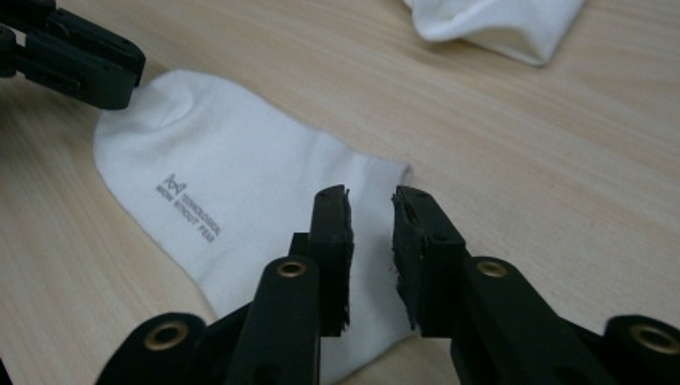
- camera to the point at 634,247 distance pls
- 118 millimetres.
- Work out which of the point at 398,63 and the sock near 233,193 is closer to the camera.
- The sock near 233,193.
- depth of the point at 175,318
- 61 millimetres.
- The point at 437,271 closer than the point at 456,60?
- Yes.
